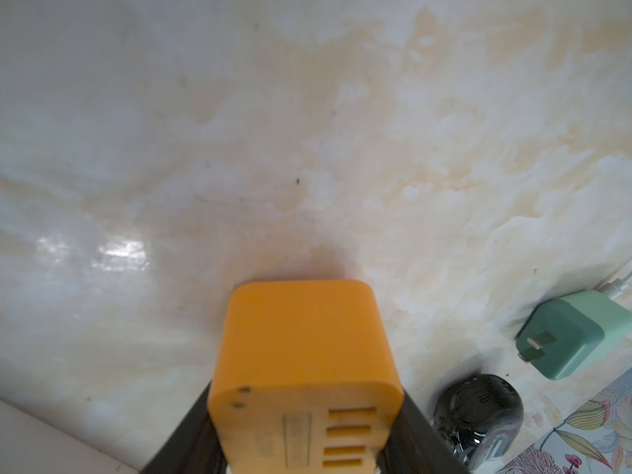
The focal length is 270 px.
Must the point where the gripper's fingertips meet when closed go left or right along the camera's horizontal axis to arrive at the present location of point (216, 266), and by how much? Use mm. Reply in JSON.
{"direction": "left", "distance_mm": 27}

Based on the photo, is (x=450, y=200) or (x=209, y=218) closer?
(x=209, y=218)

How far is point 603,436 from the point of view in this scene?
444 millimetres

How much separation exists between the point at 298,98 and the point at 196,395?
11.2 centimetres

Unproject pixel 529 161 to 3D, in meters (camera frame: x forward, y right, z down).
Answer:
(0.100, 0.078, -0.026)

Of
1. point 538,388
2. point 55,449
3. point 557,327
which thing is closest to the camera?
point 55,449

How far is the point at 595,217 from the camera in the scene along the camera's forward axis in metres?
0.137

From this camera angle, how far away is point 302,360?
0.216ft

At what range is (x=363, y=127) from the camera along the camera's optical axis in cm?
7.2

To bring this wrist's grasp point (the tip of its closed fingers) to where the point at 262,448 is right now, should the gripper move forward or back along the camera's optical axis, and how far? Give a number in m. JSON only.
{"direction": "back", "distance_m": 0.022}

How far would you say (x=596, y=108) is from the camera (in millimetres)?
96

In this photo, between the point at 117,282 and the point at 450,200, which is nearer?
the point at 117,282

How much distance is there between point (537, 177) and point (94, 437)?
0.645 feet

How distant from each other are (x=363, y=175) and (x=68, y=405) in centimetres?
12.3

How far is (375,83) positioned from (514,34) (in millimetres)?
41

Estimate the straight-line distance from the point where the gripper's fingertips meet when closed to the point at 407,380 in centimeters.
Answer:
9.7

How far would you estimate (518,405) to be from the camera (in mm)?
180

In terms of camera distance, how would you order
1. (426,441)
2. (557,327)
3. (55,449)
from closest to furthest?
(426,441) < (55,449) < (557,327)

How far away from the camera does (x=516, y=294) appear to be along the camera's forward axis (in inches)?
6.05

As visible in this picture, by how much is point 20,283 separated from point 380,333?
0.093 meters

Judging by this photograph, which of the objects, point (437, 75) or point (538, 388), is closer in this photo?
point (437, 75)

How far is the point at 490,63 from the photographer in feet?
0.243

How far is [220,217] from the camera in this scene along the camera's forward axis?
7.2 centimetres

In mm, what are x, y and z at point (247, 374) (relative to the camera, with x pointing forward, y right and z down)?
(62, -16, 30)

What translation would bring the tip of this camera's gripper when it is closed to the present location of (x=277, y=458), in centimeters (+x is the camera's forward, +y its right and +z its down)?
(-1.7, -0.8, 1.2)

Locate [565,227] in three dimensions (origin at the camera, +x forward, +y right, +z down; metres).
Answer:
(0.132, 0.119, -0.005)
